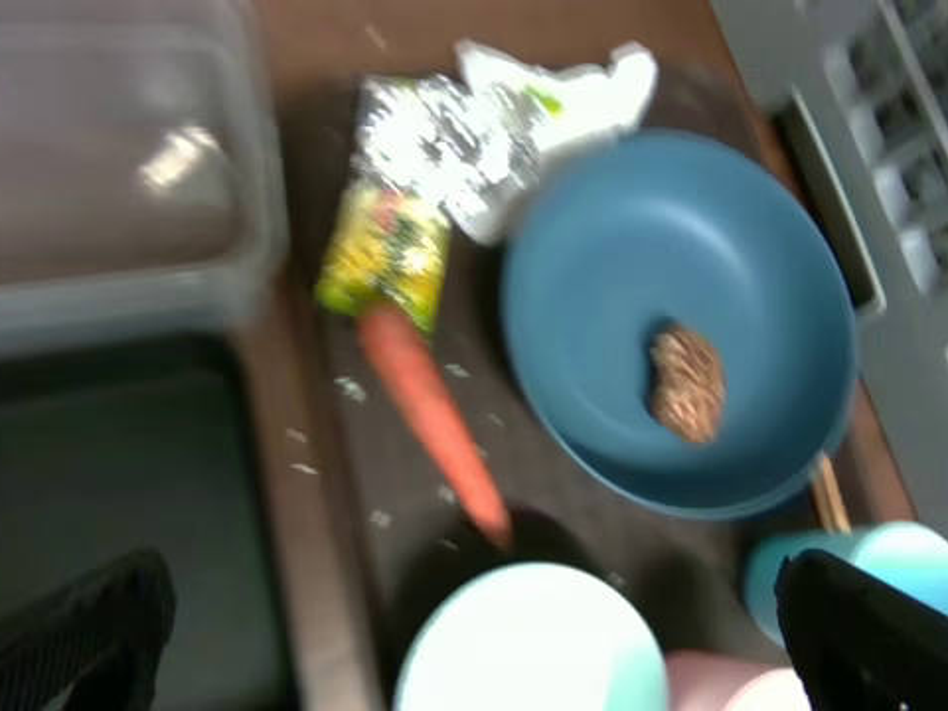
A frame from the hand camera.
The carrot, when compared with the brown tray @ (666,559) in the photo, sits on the left.
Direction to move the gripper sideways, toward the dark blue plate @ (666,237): right.
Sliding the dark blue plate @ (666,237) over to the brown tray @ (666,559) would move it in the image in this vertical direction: down.
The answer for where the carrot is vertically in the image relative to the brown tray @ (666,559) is up.
